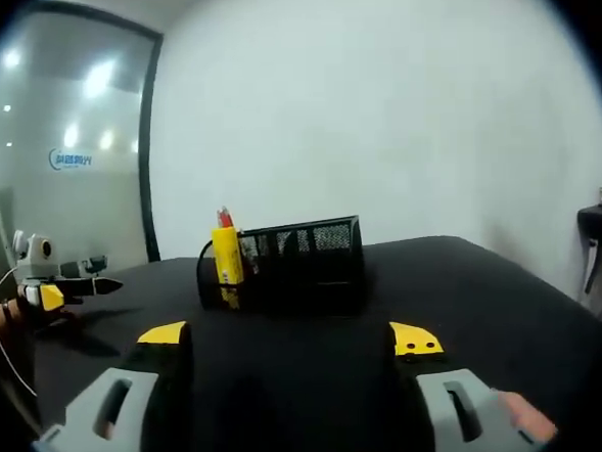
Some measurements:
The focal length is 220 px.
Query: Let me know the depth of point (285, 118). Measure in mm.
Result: 640 millimeters
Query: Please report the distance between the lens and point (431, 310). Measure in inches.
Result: 7.0 inches
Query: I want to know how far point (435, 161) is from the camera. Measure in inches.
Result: 19.8 inches
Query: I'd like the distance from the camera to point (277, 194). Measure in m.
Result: 0.680 meters
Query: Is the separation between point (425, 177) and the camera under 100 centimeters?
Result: yes
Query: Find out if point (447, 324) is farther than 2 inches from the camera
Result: yes
